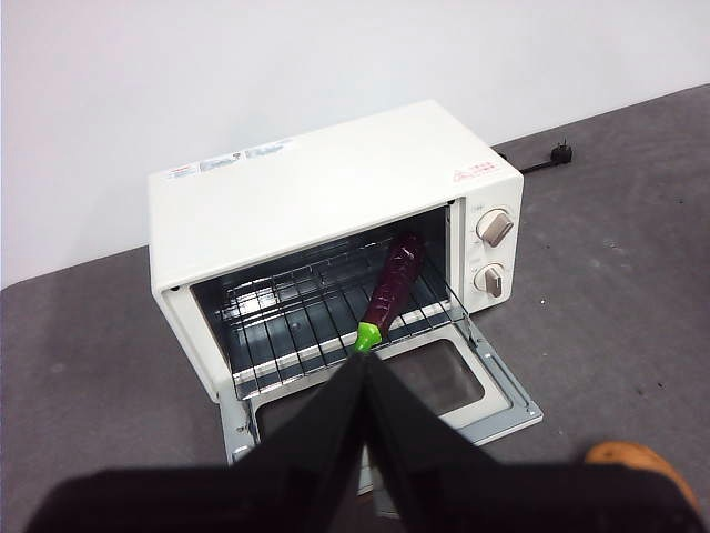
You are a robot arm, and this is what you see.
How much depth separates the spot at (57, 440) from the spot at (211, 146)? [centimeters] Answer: 19.6
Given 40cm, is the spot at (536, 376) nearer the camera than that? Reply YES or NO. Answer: NO.
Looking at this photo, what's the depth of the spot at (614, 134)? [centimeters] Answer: 90.5
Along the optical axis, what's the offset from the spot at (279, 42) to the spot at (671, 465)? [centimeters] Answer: -23.5
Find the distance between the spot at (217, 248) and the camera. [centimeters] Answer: 45.0
